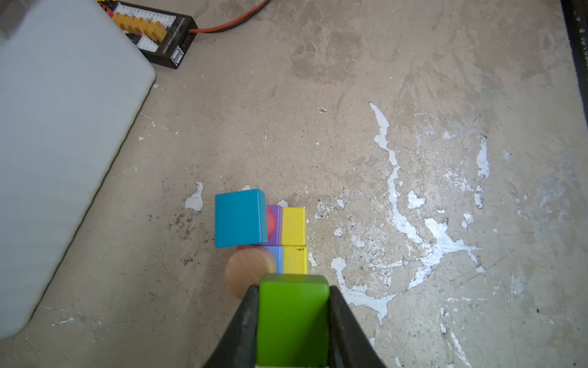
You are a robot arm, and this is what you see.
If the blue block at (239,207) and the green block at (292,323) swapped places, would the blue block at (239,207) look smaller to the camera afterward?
no

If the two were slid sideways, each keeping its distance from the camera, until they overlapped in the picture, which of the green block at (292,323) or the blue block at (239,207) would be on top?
the green block

